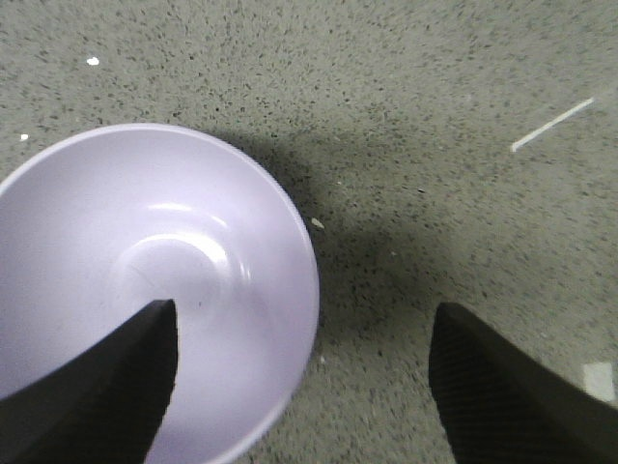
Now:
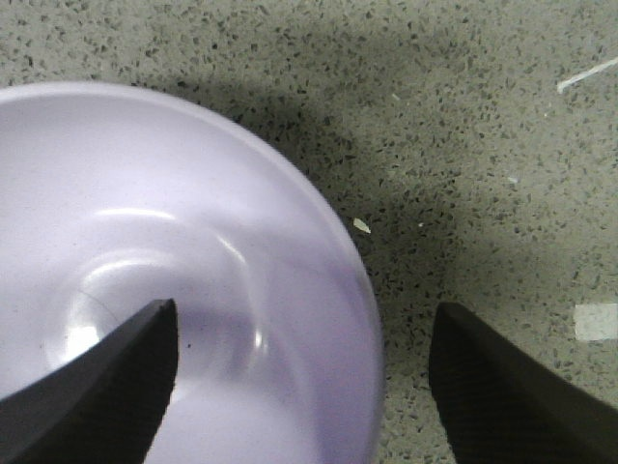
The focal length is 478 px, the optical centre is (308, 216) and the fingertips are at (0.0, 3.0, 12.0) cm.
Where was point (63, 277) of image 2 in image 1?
[119, 255]
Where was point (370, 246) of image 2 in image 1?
[323, 237]
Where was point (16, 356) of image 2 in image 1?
[85, 308]
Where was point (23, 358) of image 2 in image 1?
[90, 310]
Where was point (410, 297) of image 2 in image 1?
[354, 272]
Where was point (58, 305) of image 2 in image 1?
[114, 275]
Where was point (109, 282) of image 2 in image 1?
[149, 260]
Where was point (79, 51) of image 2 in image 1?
[132, 114]
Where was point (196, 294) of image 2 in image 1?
[204, 268]
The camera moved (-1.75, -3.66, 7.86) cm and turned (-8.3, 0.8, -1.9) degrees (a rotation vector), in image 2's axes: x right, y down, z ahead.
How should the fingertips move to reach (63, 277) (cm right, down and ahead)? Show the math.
Match in image 1: (119, 255)
Lens distortion: small
Corrected for the turn = (119, 255) rotated by (8.3, -0.8, 1.9) degrees = (111, 179)
Disparity in y = 179 − 277 = -98 px
Pixels from centre = 179 − 216 = -37 px
Depth = (focal length × move down − pixels from centre × move ahead) / disparity = (478 × (-3.66) − (-37) × 7.86) / (-98) = (-1749.48 − (-290.82)) / (-98) = -1458.66 / (-98) = 14.9 cm
Right of the camera = (x − centre x) × depth / focal length = (63 − 308) × 14.9 / 478 = -7.6 cm
Down from the camera = (y − centre y) × depth / focal length = (277 − 216) × 14.9 / 478 = 1.9 cm
From the fingertips = (right, down, depth) − fingertips = (-7.6, 1.9, 14.9) − (0.0, 3.0, 12.0) = (-7.6, -1.1, 2.9) cm
If I closed now, would that point be between the fingertips? no
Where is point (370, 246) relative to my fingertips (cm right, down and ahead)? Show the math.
Match in image 1: (323, 237)
Lens distortion: small
Corrected for the turn = (323, 237) rotated by (8.3, -0.8, 1.9) degrees = (317, 168)
Disparity in y = 168 − 246 = -78 px
Pixels from centre = 168 − 216 = -48 px
Depth = (focal length × move down − pixels from centre × move ahead) / disparity = (478 × (-3.66) − (-48) × 7.86) / (-78) = (-1749.48 − (-377.28)) / (-78) = -1372.2 / (-78) = 17.6 cm
Right of the camera = (x − centre x) × depth / focal length = (370 − 308) × 17.6 / 478 = 2.3 cm
Down from the camera = (y − centre y) × depth / focal length = (246 − 216) × 17.6 / 478 = 1.1 cm
From the fingertips = (right, down, depth) − fingertips = (2.3, 1.1, 17.6) − (0.0, 3.0, 12.0) = (2.3, -1.9, 5.6) cm
If I closed now, would that point be between the fingertips? no
